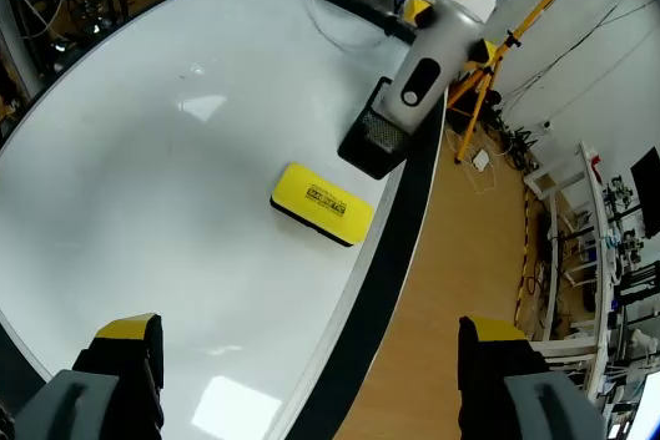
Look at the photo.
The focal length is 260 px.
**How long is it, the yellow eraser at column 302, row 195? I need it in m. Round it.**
Looks like 0.11 m.

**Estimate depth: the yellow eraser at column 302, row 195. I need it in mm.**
Roughly 278 mm.

